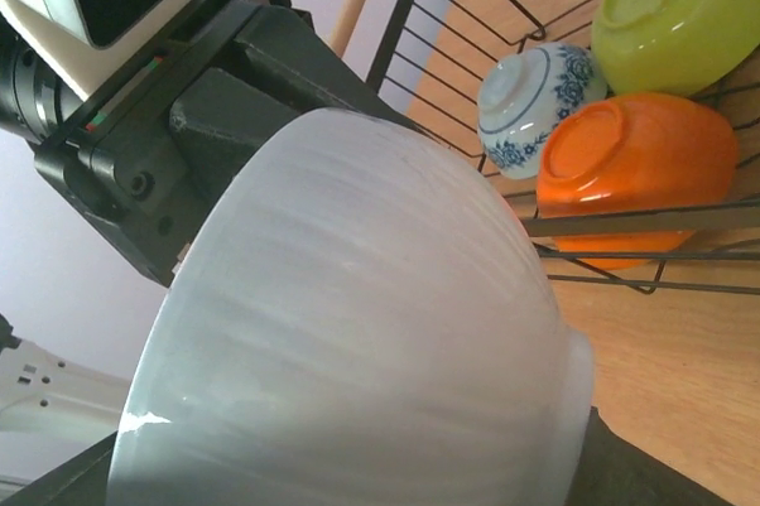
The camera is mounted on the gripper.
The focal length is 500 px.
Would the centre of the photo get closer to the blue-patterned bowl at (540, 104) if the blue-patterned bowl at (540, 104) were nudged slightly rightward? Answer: no
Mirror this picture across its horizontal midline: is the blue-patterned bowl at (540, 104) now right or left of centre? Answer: right
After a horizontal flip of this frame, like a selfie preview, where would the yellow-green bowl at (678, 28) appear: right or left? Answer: left
